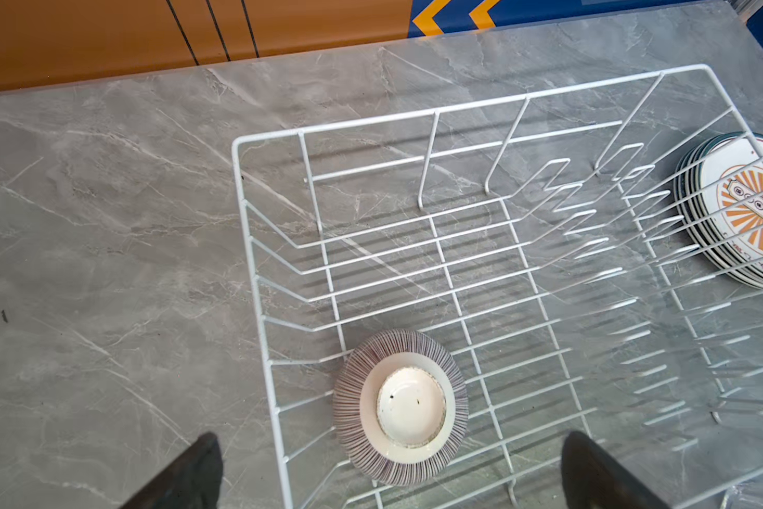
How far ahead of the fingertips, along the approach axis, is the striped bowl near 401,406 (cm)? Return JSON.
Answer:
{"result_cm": 11.1}
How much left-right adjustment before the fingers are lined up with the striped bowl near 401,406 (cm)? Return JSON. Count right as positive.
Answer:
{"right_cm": 0.8}
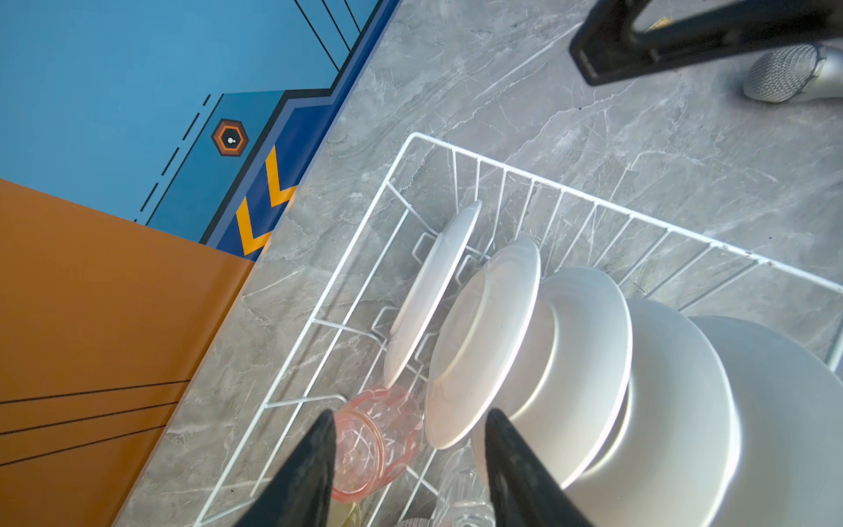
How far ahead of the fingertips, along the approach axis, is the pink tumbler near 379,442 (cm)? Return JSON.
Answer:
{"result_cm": 9.0}
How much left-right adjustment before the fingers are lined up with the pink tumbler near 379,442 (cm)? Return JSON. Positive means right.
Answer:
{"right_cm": -2.4}
